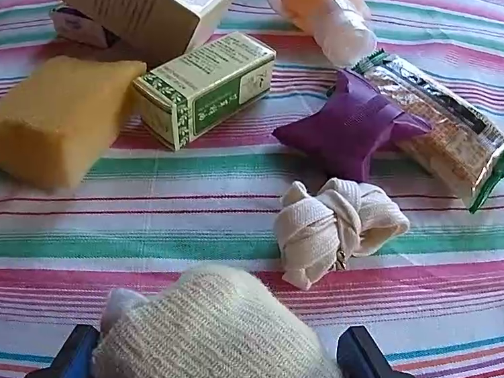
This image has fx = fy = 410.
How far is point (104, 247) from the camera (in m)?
0.172
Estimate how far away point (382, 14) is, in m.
0.284
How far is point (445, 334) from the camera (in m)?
0.148
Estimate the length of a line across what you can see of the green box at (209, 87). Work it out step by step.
Actual size ≈ 4.1 cm
Edges: (186, 52), (228, 117)
Size in the image = √((228 − 186)² + (117 − 52)²) = 77 px
